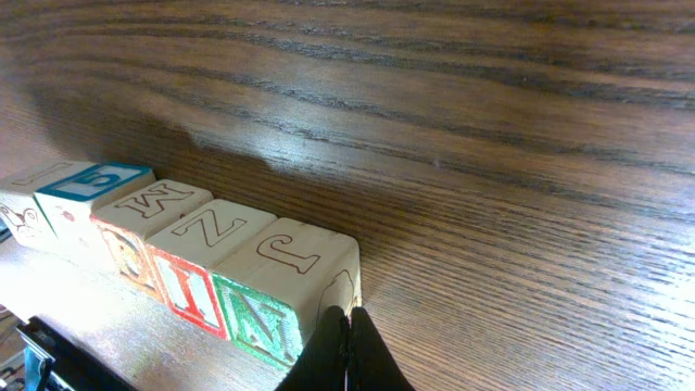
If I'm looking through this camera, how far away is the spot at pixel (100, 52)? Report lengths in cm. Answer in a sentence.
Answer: I'd estimate 12.6 centimetres.
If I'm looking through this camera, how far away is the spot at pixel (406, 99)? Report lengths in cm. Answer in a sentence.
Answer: I'd estimate 7.7 centimetres.
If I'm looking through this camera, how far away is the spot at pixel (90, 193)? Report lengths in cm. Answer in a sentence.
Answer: I'd estimate 12.5 centimetres.
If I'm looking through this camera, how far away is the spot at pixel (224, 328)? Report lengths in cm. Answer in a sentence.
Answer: I'd estimate 10.3 centimetres.
